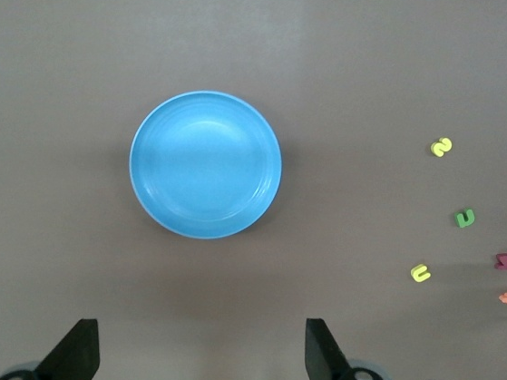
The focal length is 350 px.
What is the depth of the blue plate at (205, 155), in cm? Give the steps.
Real span ≈ 19.6 cm
Opposite edges: (130, 164), (280, 164)
Apparent span = 280 - 130 = 150 px
Depth = focal length × real span / apparent span = 350 × 19.6 / 150 = 45.7 cm
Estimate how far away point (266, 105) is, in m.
0.459
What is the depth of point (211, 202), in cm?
48.9
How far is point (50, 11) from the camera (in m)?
0.421
